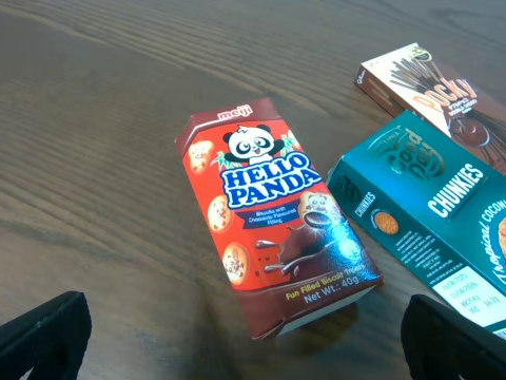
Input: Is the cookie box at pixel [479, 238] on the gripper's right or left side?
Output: right
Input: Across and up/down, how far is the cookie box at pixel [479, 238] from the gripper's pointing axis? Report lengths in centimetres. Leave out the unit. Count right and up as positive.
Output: (+13.2, -3.5)
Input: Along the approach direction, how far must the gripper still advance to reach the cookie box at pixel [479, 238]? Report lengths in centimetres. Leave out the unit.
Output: 8.8
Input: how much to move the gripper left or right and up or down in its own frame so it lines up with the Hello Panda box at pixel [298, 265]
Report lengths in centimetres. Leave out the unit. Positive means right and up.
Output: (+2.8, -3.7)
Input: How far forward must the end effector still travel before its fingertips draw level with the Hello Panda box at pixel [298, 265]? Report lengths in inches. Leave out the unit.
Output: 2.6
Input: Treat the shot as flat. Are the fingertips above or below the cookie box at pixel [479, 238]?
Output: below
